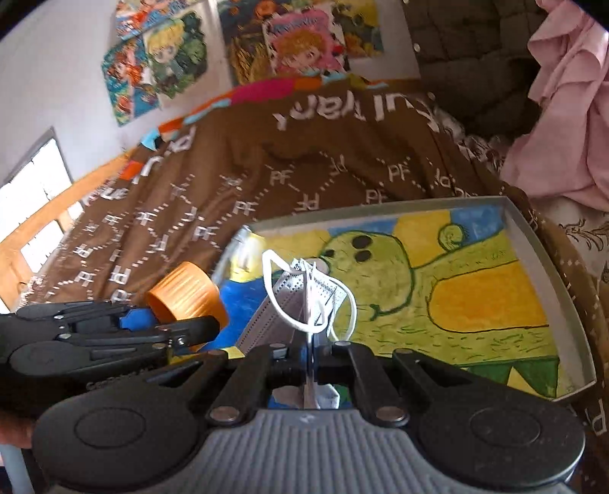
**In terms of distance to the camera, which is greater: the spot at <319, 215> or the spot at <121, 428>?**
spot at <319, 215>

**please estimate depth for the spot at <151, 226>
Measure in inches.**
16

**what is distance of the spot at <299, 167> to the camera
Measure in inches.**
17

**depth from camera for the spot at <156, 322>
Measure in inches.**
7

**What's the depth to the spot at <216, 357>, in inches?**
3

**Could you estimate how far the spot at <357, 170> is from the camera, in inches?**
15

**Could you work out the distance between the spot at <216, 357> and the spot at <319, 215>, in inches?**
12

